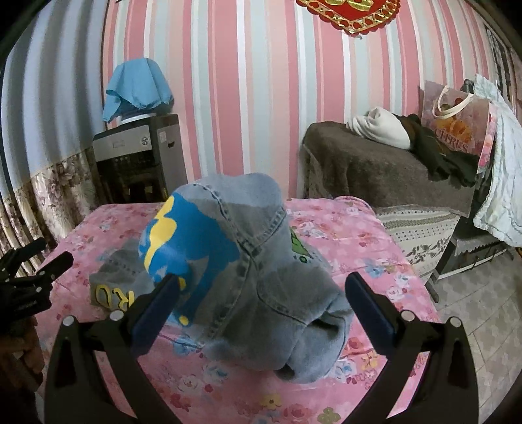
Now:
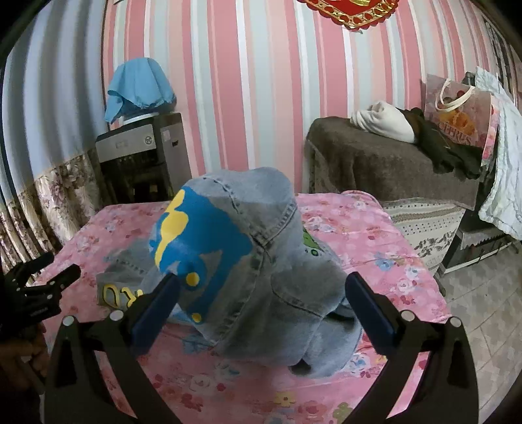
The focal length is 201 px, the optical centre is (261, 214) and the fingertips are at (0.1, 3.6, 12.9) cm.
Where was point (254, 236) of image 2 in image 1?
[241, 243]
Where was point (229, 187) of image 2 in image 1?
[218, 194]
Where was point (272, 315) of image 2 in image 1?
[257, 320]
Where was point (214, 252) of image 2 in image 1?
[201, 259]
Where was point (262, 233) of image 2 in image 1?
[249, 240]
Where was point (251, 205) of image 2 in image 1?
[240, 212]
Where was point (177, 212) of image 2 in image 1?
[166, 218]
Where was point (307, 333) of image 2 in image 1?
[291, 339]
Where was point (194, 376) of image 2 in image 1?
[182, 377]
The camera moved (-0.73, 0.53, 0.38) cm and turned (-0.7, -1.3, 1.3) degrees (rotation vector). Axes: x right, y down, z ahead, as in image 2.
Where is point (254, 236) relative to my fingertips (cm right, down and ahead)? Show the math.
In image 1: (241, 243)
Lens distortion: small
With the camera's turn undone = (241, 243) rotated by (0.7, 1.3, -1.3) degrees = (246, 241)
Shift in x = 246 - 254 = -8 px, too small to triangulate
Depth ≈ 17.6 cm
Right of the camera = (x - centre x) · depth / focal length = (254 - 261) · 17.6 / 201 = -0.6 cm
Down from the camera = (y - centre y) · depth / focal length = (236 - 214) · 17.6 / 201 = 1.9 cm
Offset = (right, down, depth) - fingertips = (-0.6, 1.9, 17.6) - (0.1, 3.6, 12.9) = (-0.7, -1.7, 4.7) cm
If I closed now, would that point be between the fingertips? no
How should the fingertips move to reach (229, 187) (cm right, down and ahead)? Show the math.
In image 1: (218, 194)
Lens distortion: small
With the camera's turn undone = (218, 194) rotated by (0.7, 1.3, -1.3) degrees = (222, 193)
Shift in x = 222 - 229 = -7 px, too small to triangulate
Depth ≈ 18.7 cm
Right of the camera = (x - centre x) · depth / focal length = (229 - 261) · 18.7 / 201 = -3.0 cm
Down from the camera = (y - centre y) · depth / focal length = (187 - 214) · 18.7 / 201 = -2.5 cm
Offset = (right, down, depth) - fingertips = (-3.0, -2.5, 18.7) - (0.1, 3.6, 12.9) = (-3.1, -6.1, 5.8) cm
If I closed now, would that point be between the fingertips? no
